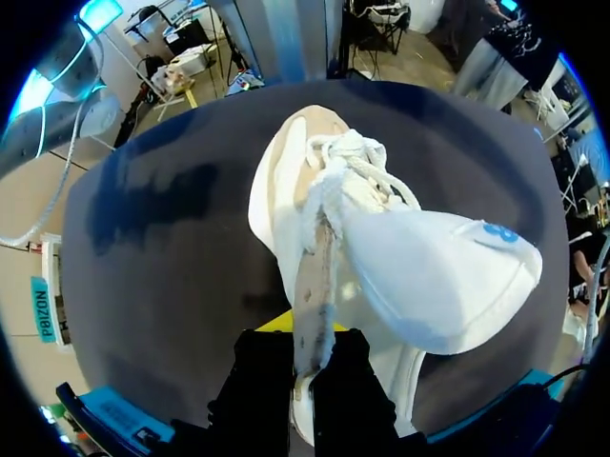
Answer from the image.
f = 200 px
10cm: is point (x=214, y=238) farther than that from the camera? Write 1 for yes and 0 for no.
Answer: 1
Now find how far point (x=183, y=357) is from point (x=154, y=149). In centimeters, please. A rough figure will do. Digits only.
Answer: 37
Camera distance of point (x=448, y=130), in centimeters? A rough figure will do. Digits only.
Answer: 24
Determine the additional camera distance of point (x=154, y=149) over point (x=211, y=312). In centimeters, please. A rough figure will do. Digits only.
Answer: 6
What's the distance to point (x=221, y=344) from the camera position, in centimeters? A rough figure will do. Digits only.
Answer: 22
How far from the camera would you say point (x=183, y=357) is, in centimeters? A rough figure will do. Digits only.
Answer: 22
